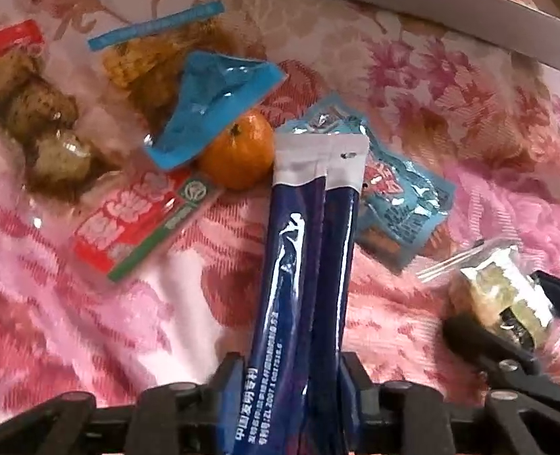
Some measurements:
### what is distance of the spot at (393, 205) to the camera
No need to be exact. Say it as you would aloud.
Twenty-three centimetres.

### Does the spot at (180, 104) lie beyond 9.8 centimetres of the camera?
Yes.

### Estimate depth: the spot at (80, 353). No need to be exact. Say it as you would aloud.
Fifteen centimetres.

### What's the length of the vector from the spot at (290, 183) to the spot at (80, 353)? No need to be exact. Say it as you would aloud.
Ten centimetres.

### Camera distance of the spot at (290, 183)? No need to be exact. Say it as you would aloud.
Nineteen centimetres.

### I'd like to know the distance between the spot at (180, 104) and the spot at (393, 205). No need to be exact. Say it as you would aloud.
Eleven centimetres.

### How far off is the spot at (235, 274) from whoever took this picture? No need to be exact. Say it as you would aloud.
Nineteen centimetres.

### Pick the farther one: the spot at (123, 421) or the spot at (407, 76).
The spot at (407, 76).

